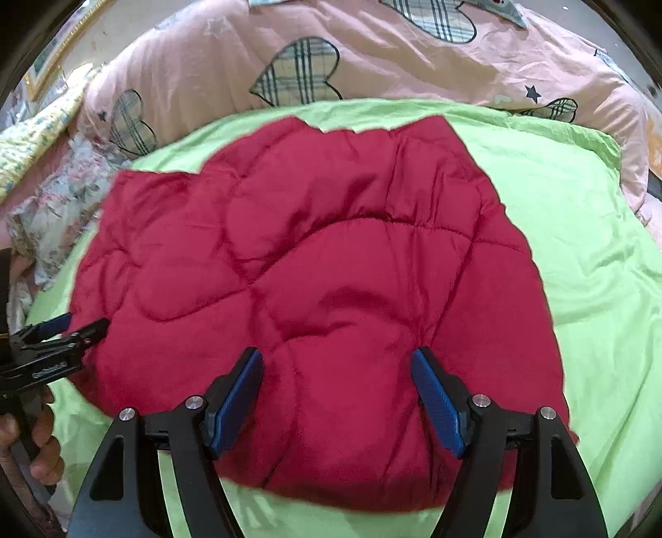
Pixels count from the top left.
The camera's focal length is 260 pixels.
Is pixel <245, 464> more in the foreground than pixel <328, 119>? True or false?
true
Do you think pixel <346, 205> or pixel <189, 374> is closer to the camera?
pixel <189, 374>
the depth at pixel <491, 346>? A rough figure will do.
around 10cm
